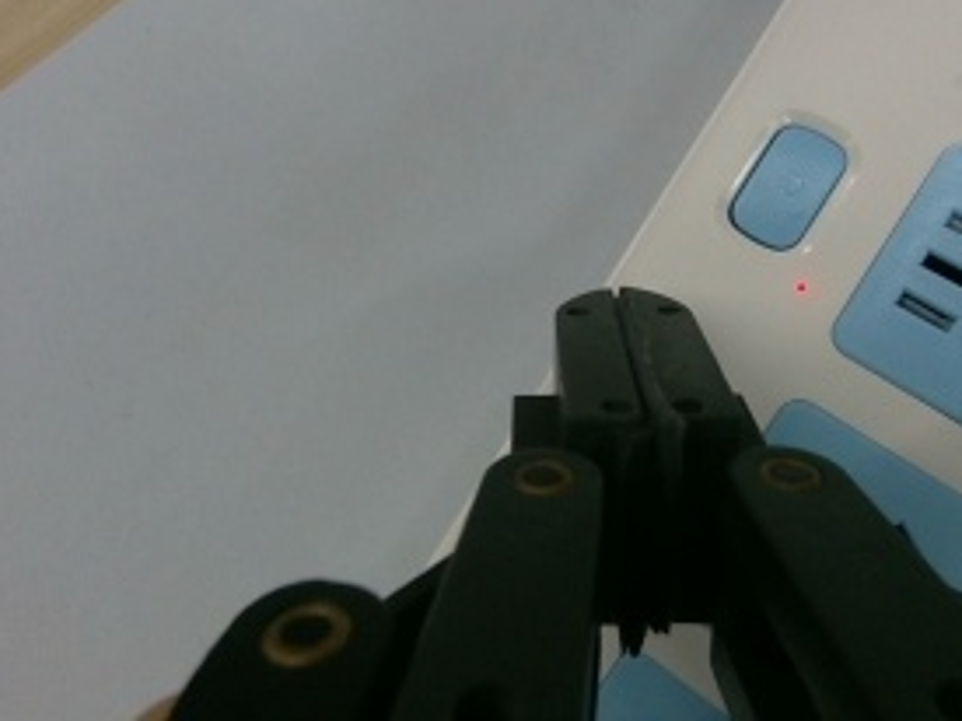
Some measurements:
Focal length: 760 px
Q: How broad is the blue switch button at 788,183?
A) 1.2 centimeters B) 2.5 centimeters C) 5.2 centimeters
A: A
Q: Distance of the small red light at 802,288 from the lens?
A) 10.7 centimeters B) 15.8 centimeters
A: A
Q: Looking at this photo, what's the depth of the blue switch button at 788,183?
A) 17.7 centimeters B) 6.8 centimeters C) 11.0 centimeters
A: C
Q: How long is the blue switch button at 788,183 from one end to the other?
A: 1.8 centimeters.
